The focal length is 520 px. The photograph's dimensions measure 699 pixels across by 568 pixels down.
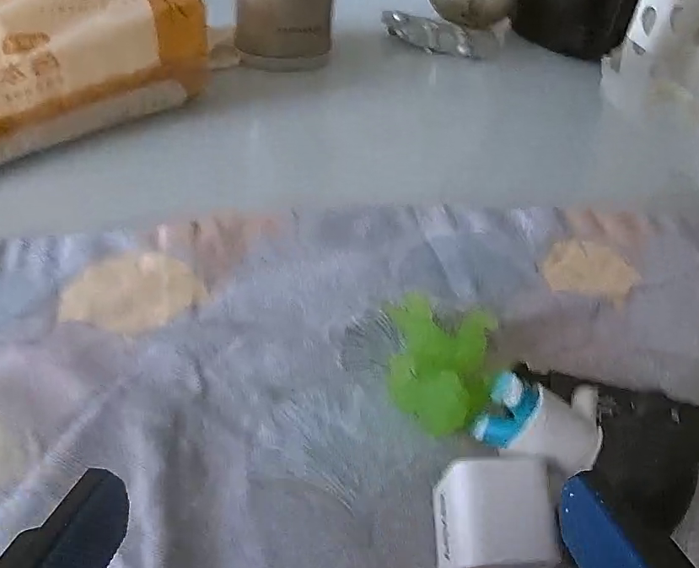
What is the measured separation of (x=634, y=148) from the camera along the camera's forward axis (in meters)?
0.33

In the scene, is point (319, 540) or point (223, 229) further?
point (223, 229)

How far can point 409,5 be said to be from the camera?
503 millimetres

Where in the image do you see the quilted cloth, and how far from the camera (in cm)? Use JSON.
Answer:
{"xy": [177, 436], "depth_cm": 14.1}

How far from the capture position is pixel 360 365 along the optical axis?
6.58 inches

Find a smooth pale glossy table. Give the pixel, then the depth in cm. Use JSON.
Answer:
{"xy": [430, 132], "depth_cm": 29.1}

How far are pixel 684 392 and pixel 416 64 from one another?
30.0cm

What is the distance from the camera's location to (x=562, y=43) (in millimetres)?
453

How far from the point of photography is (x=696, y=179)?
316 mm

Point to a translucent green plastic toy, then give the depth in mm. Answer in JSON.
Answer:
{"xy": [438, 373], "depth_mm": 153}

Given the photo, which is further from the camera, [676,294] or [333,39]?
[333,39]

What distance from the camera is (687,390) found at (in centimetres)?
17.5

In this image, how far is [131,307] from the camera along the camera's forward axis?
0.564 feet

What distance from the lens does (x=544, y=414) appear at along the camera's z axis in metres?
0.13

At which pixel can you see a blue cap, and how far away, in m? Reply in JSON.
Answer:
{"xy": [544, 424], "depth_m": 0.127}

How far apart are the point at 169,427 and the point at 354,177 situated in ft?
0.49

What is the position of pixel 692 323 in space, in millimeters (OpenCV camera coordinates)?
(160, 15, 204)

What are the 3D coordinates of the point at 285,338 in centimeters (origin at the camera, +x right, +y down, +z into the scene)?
(-2.1, 1.8, 17.1)

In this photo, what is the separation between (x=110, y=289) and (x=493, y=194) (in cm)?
18.3

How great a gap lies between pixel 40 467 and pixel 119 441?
27 millimetres

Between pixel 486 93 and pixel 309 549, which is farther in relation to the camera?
pixel 486 93
